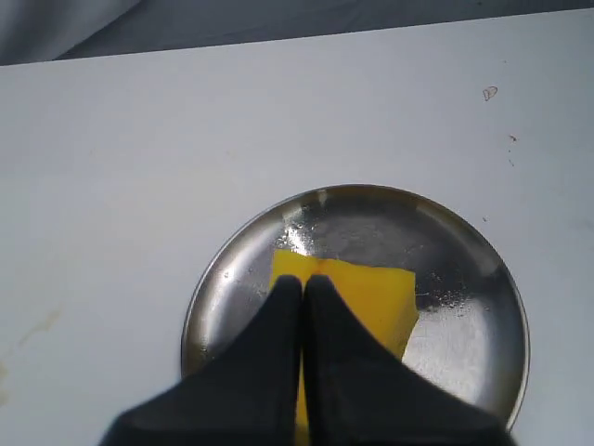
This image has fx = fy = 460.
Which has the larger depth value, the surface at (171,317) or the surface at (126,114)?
The surface at (126,114).

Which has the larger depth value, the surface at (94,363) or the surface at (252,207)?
The surface at (252,207).

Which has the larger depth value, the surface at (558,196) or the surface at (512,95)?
The surface at (512,95).

